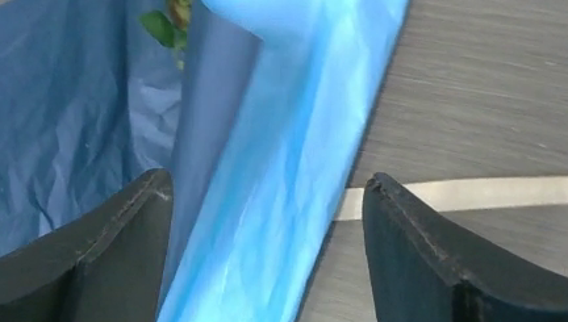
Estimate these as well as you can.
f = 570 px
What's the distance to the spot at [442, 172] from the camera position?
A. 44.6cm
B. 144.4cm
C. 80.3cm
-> A
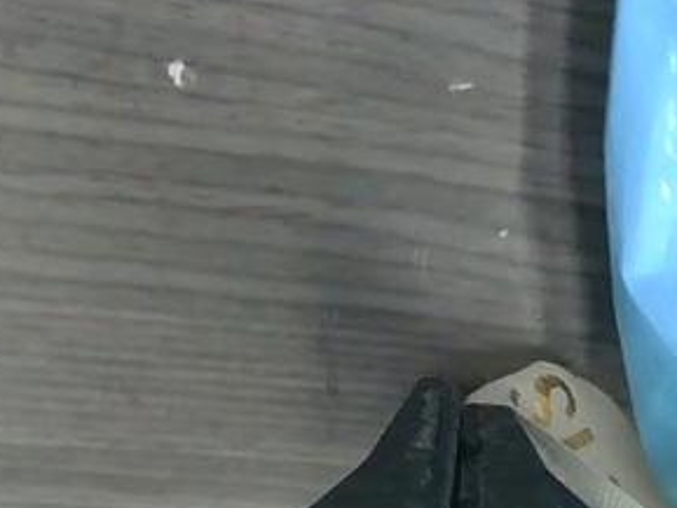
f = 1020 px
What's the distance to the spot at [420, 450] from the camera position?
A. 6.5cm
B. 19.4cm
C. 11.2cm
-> C
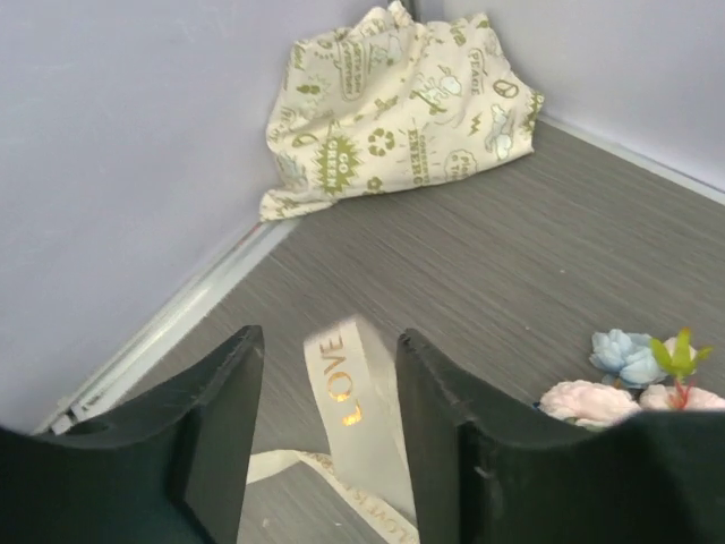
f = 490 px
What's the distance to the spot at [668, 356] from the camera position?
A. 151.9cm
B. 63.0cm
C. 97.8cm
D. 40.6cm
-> D
